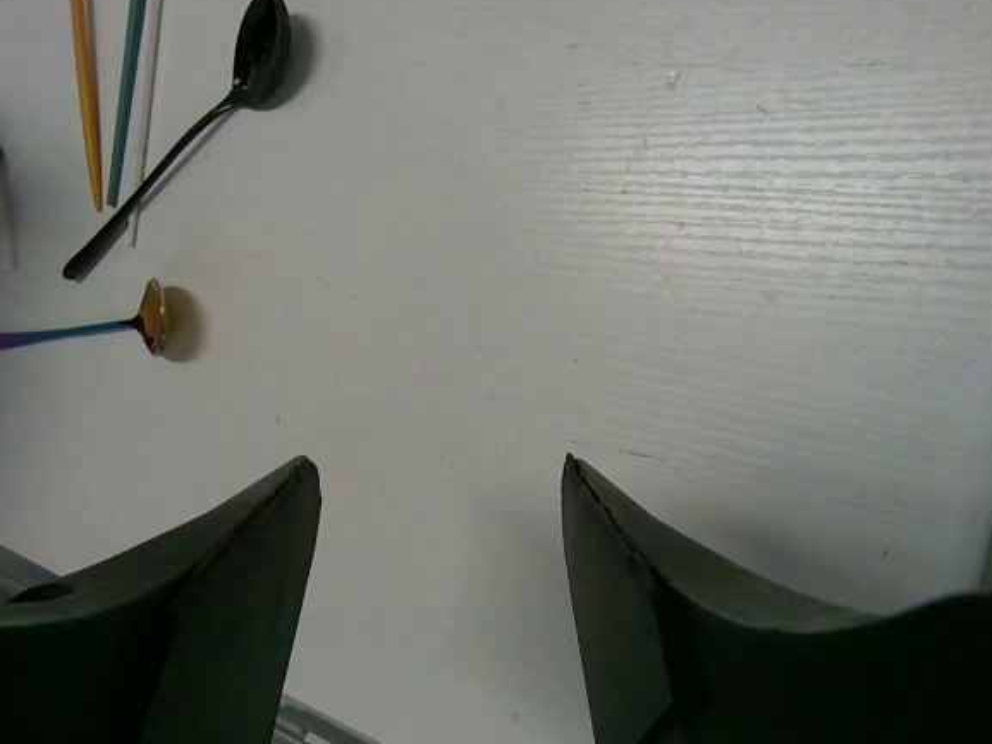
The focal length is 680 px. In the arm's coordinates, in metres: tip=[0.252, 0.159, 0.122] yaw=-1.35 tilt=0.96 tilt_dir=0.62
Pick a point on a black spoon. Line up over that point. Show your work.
Black spoon: pixel (263, 42)
Going straight down, the gripper lands at: (598, 436)
Offset right in the picture ≈ -0.145 m
Offset up in the picture ≈ 0.167 m
Picture right, in the arm's axes = (cos(yaw), sin(yaw)) = (cos(-1.35), sin(-1.35)) = (0.219, -0.976)
Picture up, in the arm's axes = (-sin(yaw), cos(yaw)) = (0.976, 0.219)
Move = offset right × picture right + offset up × picture up = -0.145 × (0.219, -0.976) + 0.167 × (0.976, 0.219) = (0.131, 0.178) m
Goal = tip + move = (0.252, 0.159) + (0.131, 0.178) = (0.383, 0.337) m
Distance to move = √(0.131² + 0.178²) = 0.221 m
Lined up to begin with (within 0.02 m)? 0.221 ≥ 0.02, so no
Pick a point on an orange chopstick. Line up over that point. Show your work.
Orange chopstick: pixel (83, 52)
Going straight down, the gripper lands at: (598, 436)
Offset right in the picture ≈ -0.290 m
Offset up in the picture ≈ 0.198 m
Picture right, in the arm's axes = (cos(yaw), sin(yaw)) = (cos(-1.35), sin(-1.35)) = (0.219, -0.976)
Picture up, in the arm's axes = (-sin(yaw), cos(yaw)) = (0.976, 0.219)
Move = offset right × picture right + offset up × picture up = -0.290 × (0.219, -0.976) + 0.198 × (0.976, 0.219) = (0.130, 0.326) m
Goal = tip + move = (0.252, 0.159) + (0.130, 0.326) = (0.382, 0.485) m
Distance to move = √(0.130² + 0.326²) = 0.351 m
Lined up to begin with (within 0.02 m)? 0.351 ≥ 0.02, so no
